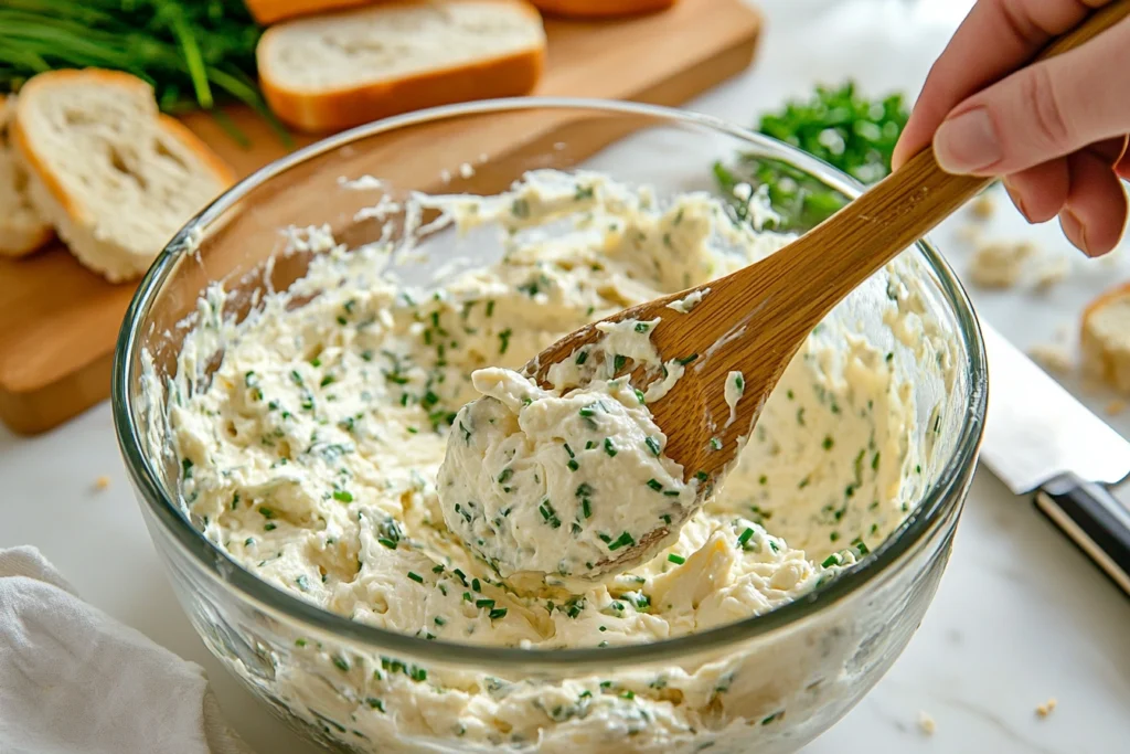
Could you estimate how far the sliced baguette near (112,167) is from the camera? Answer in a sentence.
The camera sees the sliced baguette near (112,167) at a depth of 59.8 centimetres.
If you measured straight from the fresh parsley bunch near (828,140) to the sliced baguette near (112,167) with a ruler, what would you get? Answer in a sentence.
A straight line from the fresh parsley bunch near (828,140) to the sliced baguette near (112,167) would be 24.9 centimetres long.
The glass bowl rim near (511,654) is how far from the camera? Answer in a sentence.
From the lens, the glass bowl rim near (511,654) is about 38.5 centimetres away.
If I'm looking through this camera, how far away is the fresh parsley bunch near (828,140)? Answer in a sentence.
From the lens, the fresh parsley bunch near (828,140) is about 62.8 centimetres away.
